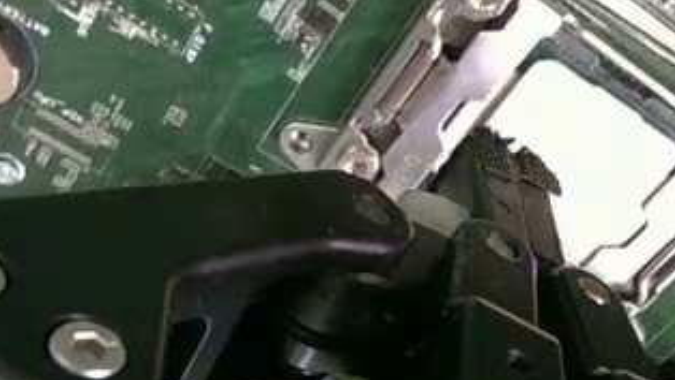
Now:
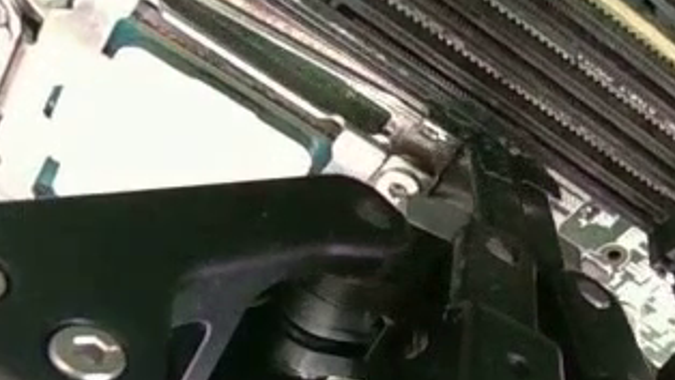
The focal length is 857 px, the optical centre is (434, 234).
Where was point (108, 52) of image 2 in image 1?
[522, 68]
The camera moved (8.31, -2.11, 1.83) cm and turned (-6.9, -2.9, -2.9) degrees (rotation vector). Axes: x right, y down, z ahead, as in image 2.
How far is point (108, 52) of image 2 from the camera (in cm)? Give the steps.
Match in image 1: (522, 68)
Lens distortion: small
Corrected for the turn = (522, 68) rotated by (6.9, 2.9, 2.9) degrees = (581, -38)
Parallax in x = 581 - 108 = 473 px
Pixels from centre = 581 - 434 = 147 px
Depth = (focal length × move right - pixels from centre × move ahead) / parallax = (857 × 8.31 - 147 × 1.83) / 473 = (7121.67 - 269.01) / 473 = 6852.66 / 473 = 14.5 cm
